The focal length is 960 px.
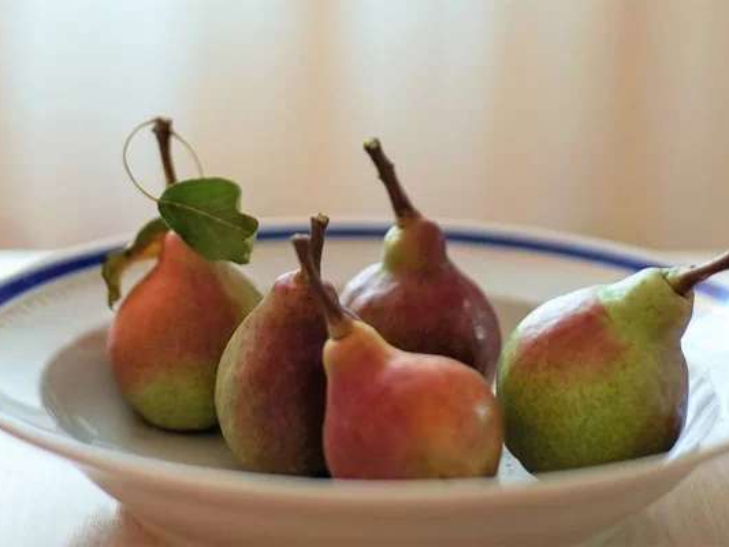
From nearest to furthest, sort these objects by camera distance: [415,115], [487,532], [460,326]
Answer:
[487,532]
[460,326]
[415,115]

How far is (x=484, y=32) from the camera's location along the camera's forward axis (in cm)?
93

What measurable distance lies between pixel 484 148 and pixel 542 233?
37 cm

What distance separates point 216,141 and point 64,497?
0.58 m

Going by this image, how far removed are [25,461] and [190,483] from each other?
0.21m

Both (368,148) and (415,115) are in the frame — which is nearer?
(368,148)

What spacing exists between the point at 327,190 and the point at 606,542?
0.65 meters

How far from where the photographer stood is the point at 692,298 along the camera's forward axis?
37 centimetres

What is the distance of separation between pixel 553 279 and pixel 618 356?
0.22m

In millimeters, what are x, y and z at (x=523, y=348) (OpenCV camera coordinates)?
(61, 29, 369)

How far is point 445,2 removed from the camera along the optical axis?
91cm

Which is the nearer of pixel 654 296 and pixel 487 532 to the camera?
pixel 487 532

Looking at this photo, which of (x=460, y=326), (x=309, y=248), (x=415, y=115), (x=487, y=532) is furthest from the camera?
(x=415, y=115)

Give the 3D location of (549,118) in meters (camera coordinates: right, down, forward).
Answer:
(0.19, -0.16, 0.96)

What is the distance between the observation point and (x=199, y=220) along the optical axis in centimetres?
41

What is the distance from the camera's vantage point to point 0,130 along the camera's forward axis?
0.94m

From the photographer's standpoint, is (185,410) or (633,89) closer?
(185,410)

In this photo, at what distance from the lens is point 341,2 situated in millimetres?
907

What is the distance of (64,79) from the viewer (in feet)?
3.04

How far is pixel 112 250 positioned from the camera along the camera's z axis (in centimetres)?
55

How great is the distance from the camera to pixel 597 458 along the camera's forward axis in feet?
1.15

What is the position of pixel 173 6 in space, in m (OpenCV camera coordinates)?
(-0.18, -0.25, 0.90)

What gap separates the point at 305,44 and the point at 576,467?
0.66 metres
